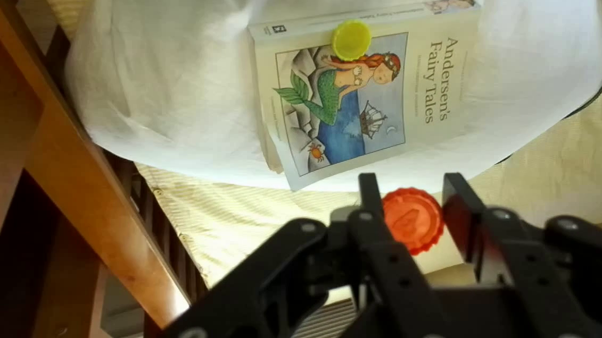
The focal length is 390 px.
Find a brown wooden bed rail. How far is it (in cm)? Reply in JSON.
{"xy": [79, 184], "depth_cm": 43.0}
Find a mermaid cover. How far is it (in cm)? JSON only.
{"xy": [368, 95], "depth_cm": 33.7}
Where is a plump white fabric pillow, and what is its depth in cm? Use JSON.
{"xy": [159, 88], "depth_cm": 30.8}
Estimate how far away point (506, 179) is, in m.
0.983
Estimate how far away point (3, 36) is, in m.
0.307
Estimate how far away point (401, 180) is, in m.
0.483
